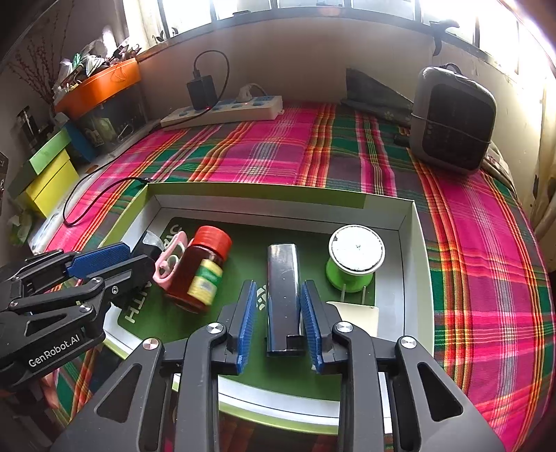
The spot at pixel (401, 371) is it farther from camera than the spot at pixel (159, 127)?
Nope.

Is it the case that the spot at pixel (389, 322) lies farther from the camera than the spot at pixel (335, 100)?
Nope.

Please tell me the depth of the spot at pixel (114, 329) as seen from the camera. Use cm. Roughly is fine.
13 cm.

Check: the spot at pixel (337, 179) nearer than 34 cm to camera?
Yep.

Need depth of the spot at pixel (118, 347) from the camera. Use cm. Roughly is fine.
11 cm.

The spot at pixel (401, 371) from the spot at pixel (159, 127), distance? Use cm. Roughly is fine.
57 cm.

